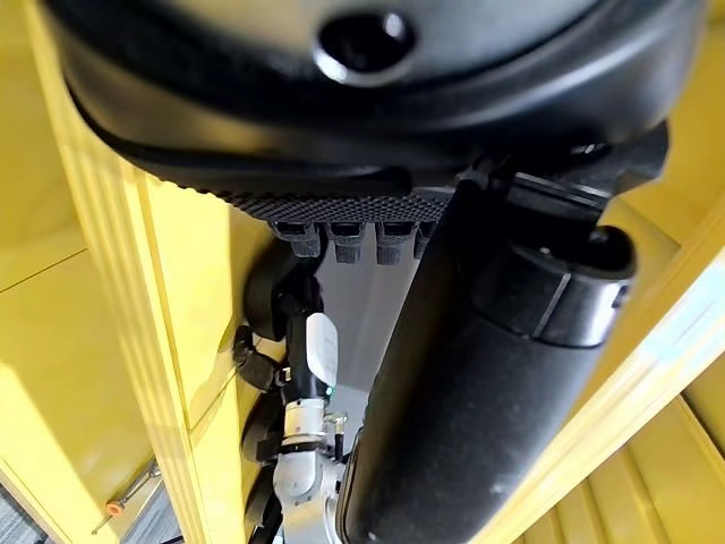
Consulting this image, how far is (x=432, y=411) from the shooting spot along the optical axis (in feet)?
0.233

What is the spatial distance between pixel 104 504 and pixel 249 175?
3.637 ft

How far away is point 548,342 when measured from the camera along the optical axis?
59 mm

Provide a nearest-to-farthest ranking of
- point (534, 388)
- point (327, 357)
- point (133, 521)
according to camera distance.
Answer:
point (534, 388), point (327, 357), point (133, 521)

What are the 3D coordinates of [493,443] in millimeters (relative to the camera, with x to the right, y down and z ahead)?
(24, 33, 71)

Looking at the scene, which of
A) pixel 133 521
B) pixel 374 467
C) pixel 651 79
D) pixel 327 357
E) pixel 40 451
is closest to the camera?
pixel 651 79

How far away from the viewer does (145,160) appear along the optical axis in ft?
0.211

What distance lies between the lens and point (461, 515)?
0.084 metres

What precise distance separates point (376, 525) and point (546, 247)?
0.283 feet

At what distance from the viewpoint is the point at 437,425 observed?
72 millimetres

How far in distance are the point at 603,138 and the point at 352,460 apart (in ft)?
0.334

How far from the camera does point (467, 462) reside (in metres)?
0.075

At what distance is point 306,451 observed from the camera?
0.359 metres

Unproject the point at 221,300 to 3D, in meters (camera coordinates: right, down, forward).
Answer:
(-0.164, 0.016, 0.360)

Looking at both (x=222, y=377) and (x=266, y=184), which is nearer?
(x=266, y=184)

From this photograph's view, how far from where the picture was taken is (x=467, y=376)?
6.5cm

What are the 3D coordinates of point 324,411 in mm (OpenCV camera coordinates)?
(-62, 147, 401)

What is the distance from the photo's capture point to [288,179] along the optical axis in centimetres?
6.5

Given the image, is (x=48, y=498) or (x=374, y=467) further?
(x=48, y=498)

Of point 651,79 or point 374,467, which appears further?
point 374,467

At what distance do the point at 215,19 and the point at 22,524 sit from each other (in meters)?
1.282

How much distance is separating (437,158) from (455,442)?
5.7cm

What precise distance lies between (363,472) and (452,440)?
34 mm
